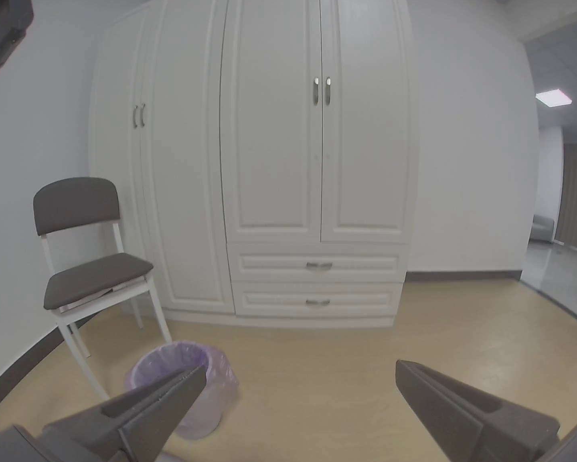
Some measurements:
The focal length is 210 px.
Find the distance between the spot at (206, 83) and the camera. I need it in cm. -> 74.9cm.
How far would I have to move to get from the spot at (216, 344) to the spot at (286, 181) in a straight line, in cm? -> I'd say 77.8cm.
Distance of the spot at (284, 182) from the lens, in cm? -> Roughly 81.4cm from the viewpoint.
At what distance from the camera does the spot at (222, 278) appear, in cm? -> That's 91.6cm.
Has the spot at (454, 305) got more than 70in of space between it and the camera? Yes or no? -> No
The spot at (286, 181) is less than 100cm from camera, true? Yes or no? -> Yes
